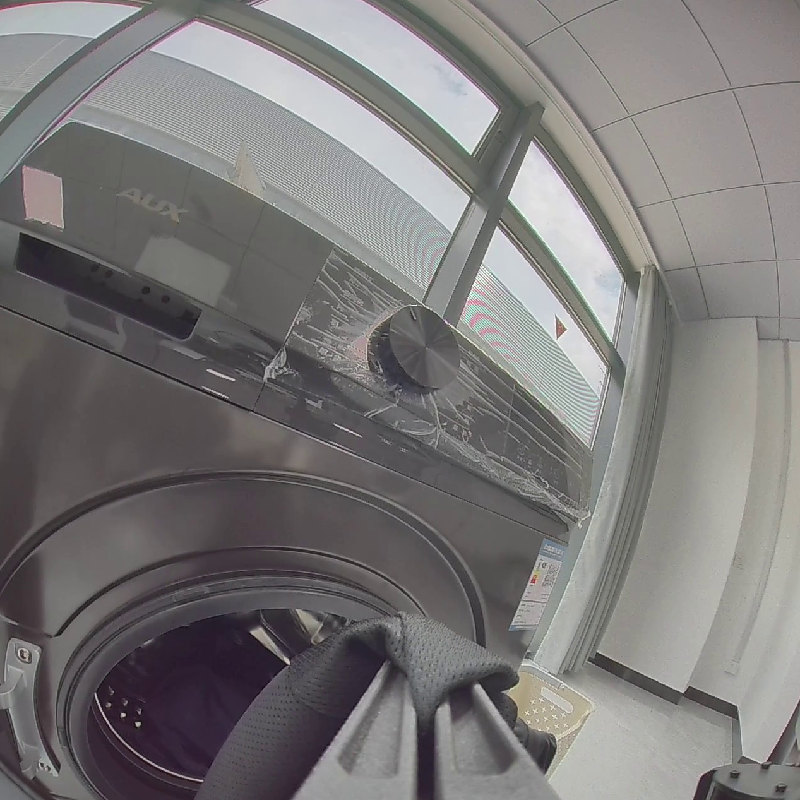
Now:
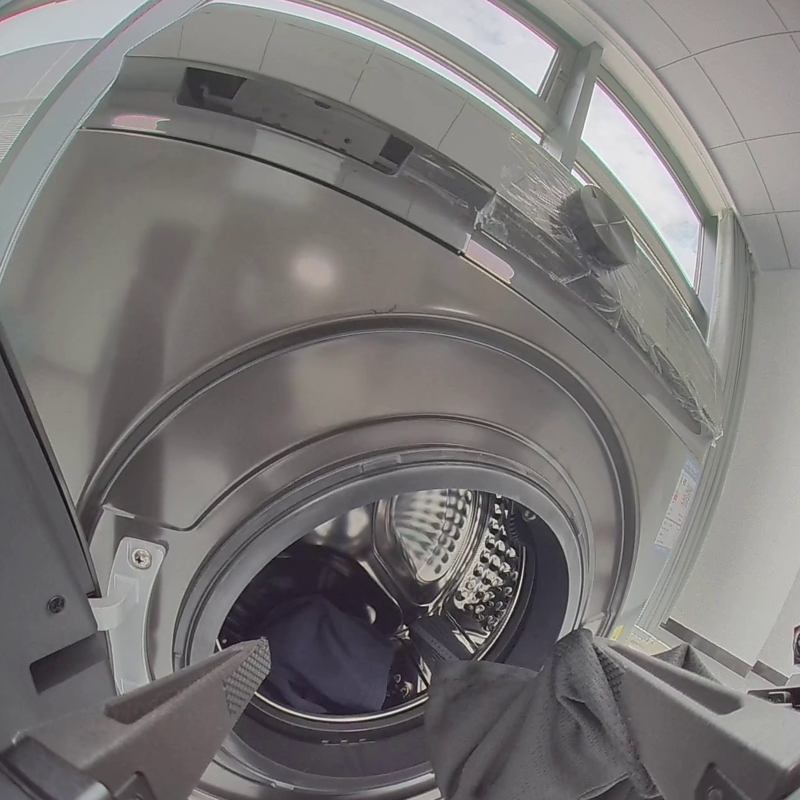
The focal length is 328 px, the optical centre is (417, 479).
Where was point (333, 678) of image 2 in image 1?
[218, 744]
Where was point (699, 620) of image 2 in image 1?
[626, 653]
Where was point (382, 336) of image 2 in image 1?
[186, 488]
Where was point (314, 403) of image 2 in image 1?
[136, 544]
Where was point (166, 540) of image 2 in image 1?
[41, 642]
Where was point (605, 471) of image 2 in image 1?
[437, 573]
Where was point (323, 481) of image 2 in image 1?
[149, 605]
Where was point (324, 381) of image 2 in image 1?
[142, 526]
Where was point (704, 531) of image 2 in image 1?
[624, 570]
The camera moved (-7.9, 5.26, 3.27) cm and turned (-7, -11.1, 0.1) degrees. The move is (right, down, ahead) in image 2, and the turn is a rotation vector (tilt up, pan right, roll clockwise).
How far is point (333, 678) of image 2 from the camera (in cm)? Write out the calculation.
In image 1: (218, 744)
Lens distortion: too large to triangulate
Depth by eye ≈ 33.2 cm
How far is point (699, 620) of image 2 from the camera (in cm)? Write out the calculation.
In image 1: (626, 653)
Lens distortion: too large to triangulate
Depth by eye ≈ 164.6 cm
